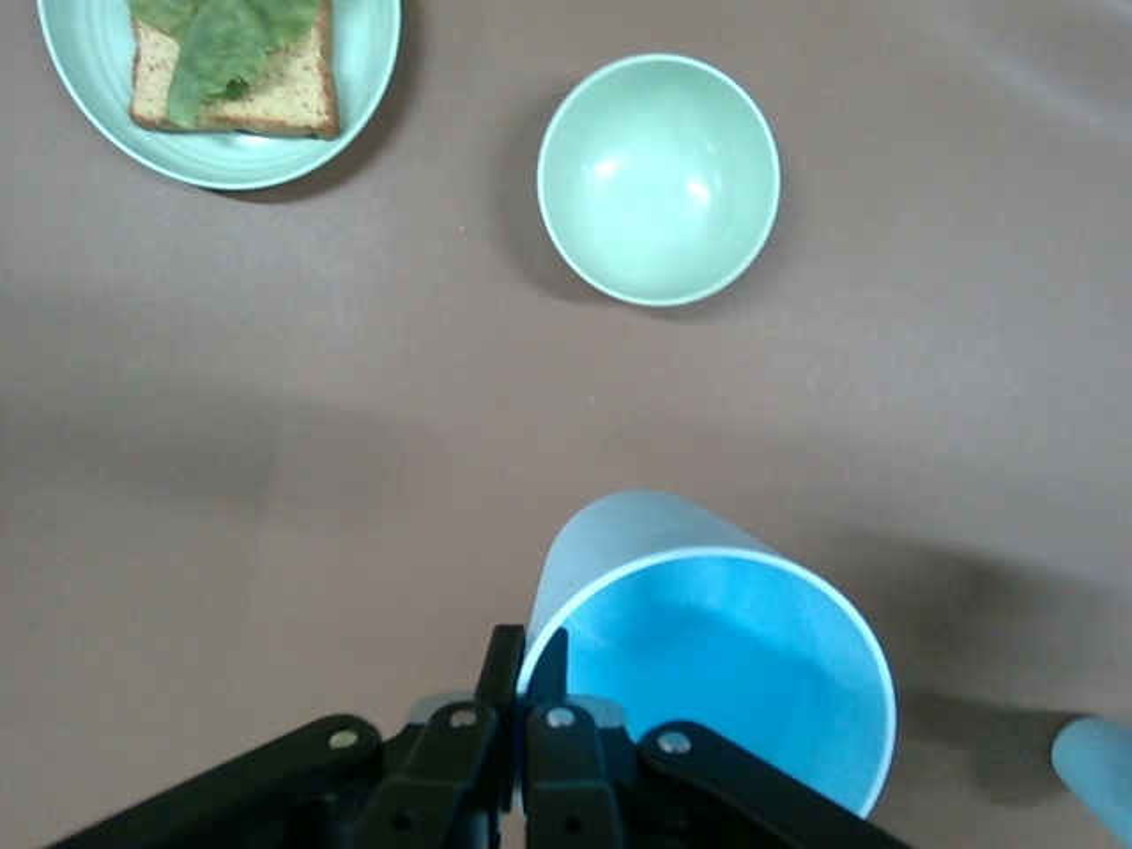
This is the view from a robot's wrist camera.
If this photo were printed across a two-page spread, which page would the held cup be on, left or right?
right
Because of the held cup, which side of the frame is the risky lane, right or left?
right
